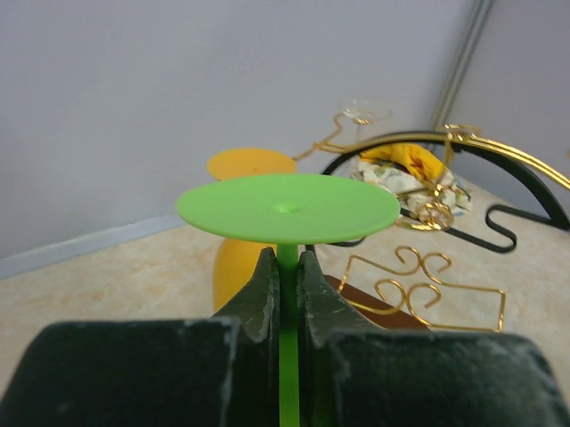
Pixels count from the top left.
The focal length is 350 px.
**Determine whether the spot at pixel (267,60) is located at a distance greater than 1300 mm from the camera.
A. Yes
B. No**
B. No

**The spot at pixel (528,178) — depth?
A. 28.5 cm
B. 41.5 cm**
A. 28.5 cm

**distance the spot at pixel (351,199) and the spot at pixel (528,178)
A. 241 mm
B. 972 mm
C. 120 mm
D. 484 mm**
A. 241 mm

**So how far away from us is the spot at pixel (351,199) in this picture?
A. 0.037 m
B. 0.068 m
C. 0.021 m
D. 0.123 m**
D. 0.123 m

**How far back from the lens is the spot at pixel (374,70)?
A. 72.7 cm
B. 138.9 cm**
A. 72.7 cm

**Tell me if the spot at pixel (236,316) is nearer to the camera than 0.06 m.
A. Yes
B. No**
B. No

